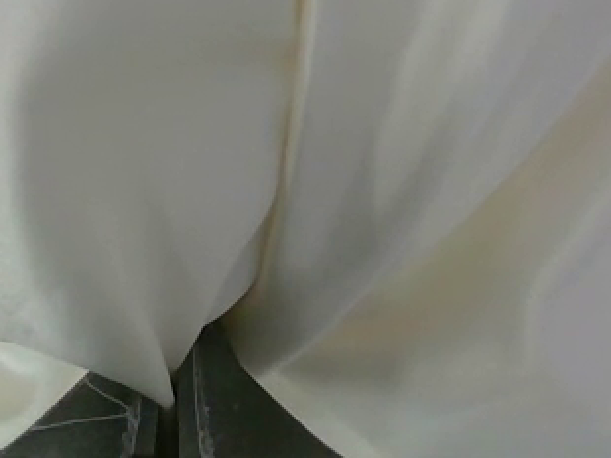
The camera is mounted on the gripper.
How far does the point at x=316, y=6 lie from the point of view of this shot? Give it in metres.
Estimated at 0.138 metres.
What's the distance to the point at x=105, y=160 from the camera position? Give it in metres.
0.131 metres or so.
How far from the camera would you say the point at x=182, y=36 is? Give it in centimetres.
Around 13.6 centimetres.
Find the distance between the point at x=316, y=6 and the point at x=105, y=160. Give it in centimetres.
It's about 4.7 centimetres.
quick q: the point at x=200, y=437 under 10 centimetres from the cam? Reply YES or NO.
YES
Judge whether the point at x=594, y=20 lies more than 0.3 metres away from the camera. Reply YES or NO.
NO
